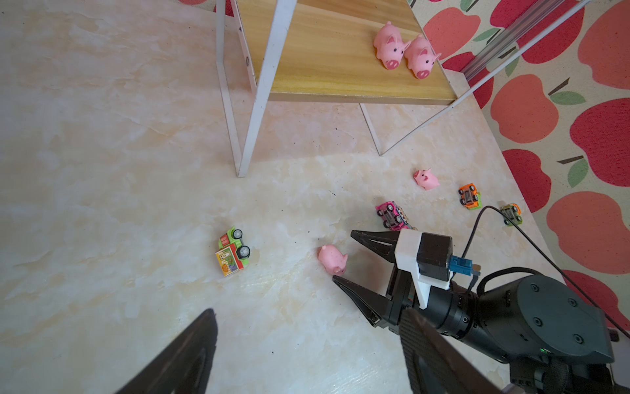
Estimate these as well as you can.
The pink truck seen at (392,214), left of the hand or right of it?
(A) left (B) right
(B)
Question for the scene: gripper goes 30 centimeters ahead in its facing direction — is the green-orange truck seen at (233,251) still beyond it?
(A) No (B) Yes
(A)
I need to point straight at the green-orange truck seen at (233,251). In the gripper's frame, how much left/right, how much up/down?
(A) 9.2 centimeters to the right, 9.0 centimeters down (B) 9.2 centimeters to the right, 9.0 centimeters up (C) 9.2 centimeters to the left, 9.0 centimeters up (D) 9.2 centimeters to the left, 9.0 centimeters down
(D)
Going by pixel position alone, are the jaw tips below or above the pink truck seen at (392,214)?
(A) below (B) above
(A)
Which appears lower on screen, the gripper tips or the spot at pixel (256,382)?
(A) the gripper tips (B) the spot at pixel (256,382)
(B)
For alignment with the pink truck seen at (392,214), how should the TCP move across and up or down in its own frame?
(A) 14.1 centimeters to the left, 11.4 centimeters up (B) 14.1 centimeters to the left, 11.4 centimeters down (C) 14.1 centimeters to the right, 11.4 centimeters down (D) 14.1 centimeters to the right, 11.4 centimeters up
(C)
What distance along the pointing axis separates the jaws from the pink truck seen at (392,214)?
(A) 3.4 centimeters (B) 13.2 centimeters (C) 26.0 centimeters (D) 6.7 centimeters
(C)
